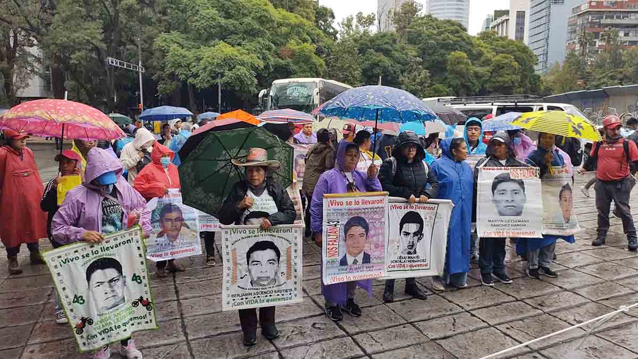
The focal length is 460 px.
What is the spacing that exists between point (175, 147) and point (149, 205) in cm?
284

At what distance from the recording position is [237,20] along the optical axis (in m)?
26.5

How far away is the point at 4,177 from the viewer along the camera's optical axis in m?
5.34

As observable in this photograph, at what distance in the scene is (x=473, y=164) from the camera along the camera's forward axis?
5996 mm

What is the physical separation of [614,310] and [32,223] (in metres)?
6.30

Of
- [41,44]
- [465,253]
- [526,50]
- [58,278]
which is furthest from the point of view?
[526,50]

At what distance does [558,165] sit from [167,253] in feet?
15.0

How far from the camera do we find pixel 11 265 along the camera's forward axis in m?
5.44

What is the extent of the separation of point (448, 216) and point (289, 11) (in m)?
35.4

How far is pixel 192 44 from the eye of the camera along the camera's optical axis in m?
26.3

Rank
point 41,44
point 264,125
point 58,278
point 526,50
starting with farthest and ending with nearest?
1. point 526,50
2. point 41,44
3. point 264,125
4. point 58,278

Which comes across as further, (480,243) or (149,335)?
(480,243)

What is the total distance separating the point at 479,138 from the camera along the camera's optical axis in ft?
21.8

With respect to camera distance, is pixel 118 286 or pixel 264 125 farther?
pixel 264 125

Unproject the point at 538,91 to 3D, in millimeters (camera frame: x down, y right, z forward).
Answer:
(-9605, 23868, 50094)

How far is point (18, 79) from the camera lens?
1287 inches

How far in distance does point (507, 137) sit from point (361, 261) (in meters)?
2.26

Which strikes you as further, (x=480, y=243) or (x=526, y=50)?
(x=526, y=50)

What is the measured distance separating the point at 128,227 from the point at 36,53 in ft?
153

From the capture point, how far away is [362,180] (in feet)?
14.0

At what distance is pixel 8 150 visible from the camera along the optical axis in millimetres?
5355

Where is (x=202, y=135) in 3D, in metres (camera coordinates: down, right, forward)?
(-0.37, -0.99, 3.91)

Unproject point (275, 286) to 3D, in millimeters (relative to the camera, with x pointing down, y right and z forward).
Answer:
(860, -351, 3686)
